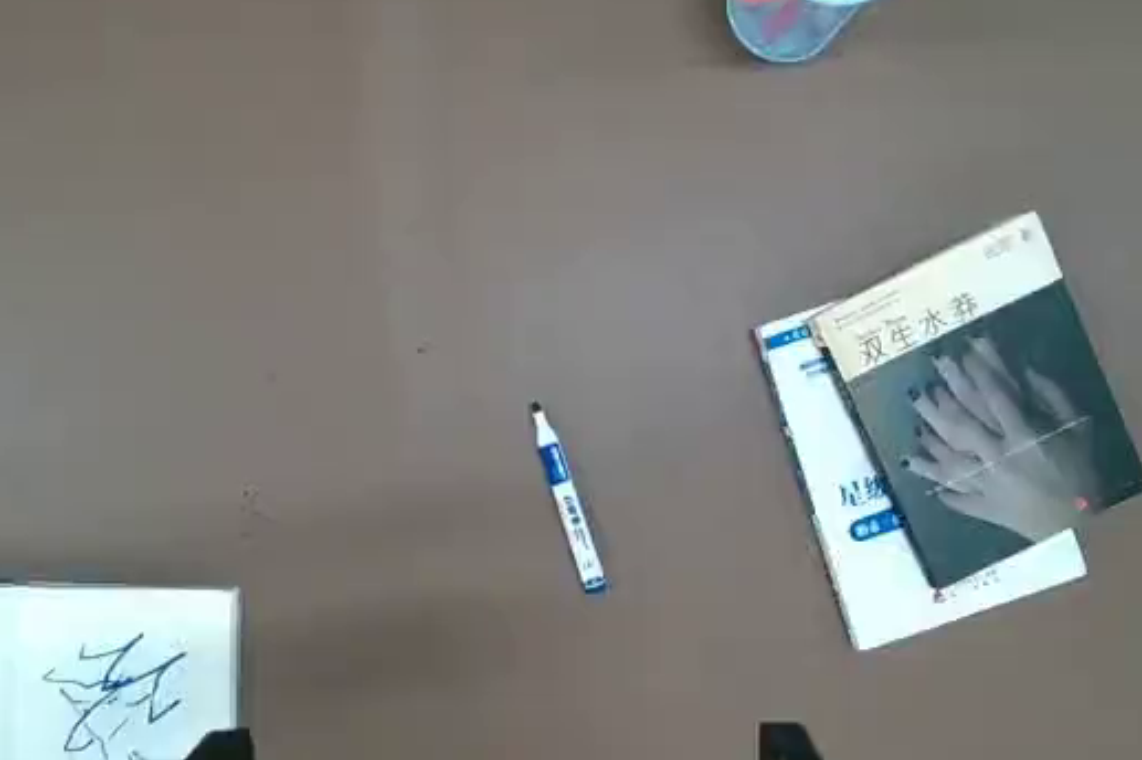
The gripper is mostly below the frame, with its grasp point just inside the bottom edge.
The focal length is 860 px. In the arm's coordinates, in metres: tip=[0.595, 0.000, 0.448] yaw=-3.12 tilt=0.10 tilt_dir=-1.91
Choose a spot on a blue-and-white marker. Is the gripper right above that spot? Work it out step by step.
Blue-and-white marker: at (551, 449)
Going straight down, the gripper lands at: (529, 496)
Offset right in the picture: about 0.016 m
Offset up in the picture: about 0.033 m
Picture right, in the arm's axes = (cos(yaw), sin(yaw)) = (cos(-3.12), sin(-3.12)) = (-1.000, -0.022)
Picture up, in the arm's axes = (-sin(yaw), cos(yaw)) = (0.022, -1.000)
Move = offset right * picture right + offset up * picture up = 0.016 * (-1.000, -0.022) + 0.033 * (0.022, -1.000) = (-0.015, -0.033) m
Goal = tip + move = (0.595, 0.000) + (-0.015, -0.033) = (0.580, -0.033) m
Distance to move = sqrt((-0.015)^2 + (-0.033)^2) = 0.036 m
Lined up (within 0.02 m)? 0.036 >= 0.02, so no
